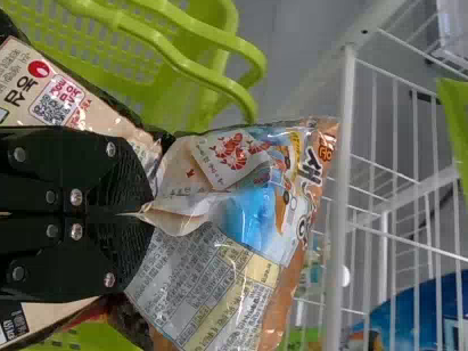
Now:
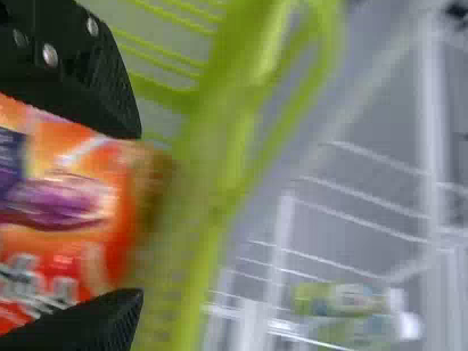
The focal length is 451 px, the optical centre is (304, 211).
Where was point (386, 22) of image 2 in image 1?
out of view
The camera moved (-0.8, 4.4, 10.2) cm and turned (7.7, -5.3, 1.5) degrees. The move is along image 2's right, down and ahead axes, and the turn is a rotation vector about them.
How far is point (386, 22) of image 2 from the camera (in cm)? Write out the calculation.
Same point in image 1: out of view, so can't triangulate
Estimated depth ~ 197.0 cm
